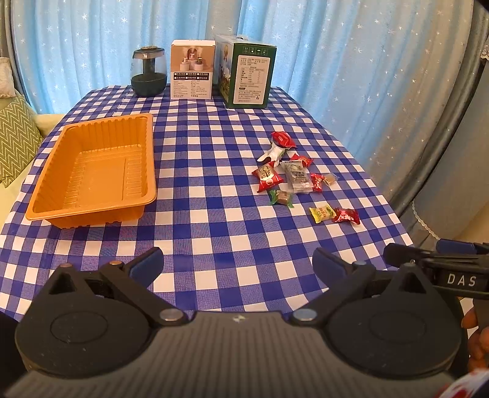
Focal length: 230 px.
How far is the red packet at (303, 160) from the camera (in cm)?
51.8
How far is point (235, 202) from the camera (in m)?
0.39
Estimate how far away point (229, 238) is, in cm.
33.7
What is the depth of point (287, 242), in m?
0.34
